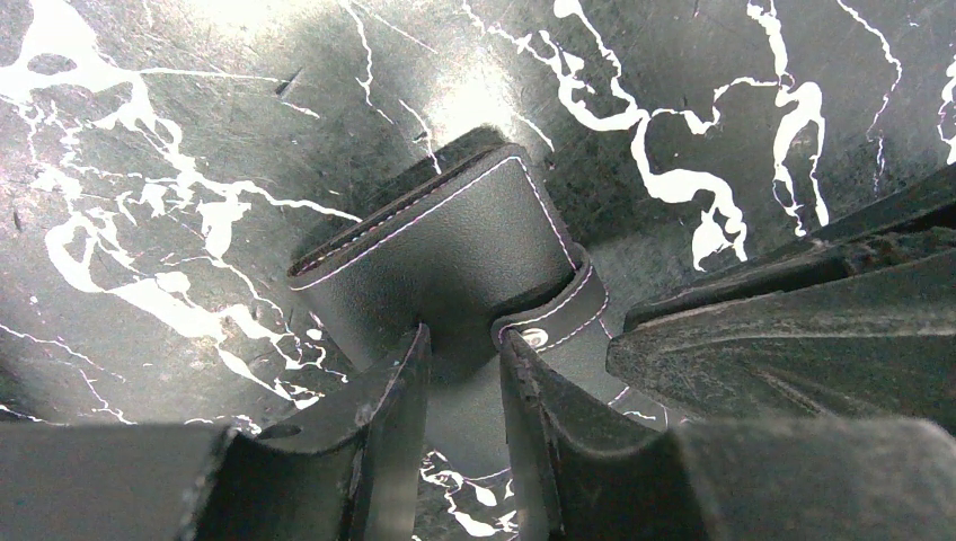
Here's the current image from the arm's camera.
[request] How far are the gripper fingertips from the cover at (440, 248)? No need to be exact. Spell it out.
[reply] Three centimetres.
